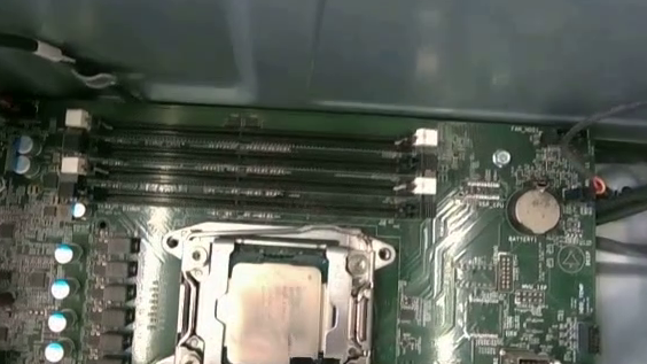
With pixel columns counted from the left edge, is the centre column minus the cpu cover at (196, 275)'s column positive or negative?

positive

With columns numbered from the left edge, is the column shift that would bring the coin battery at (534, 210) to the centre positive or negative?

negative

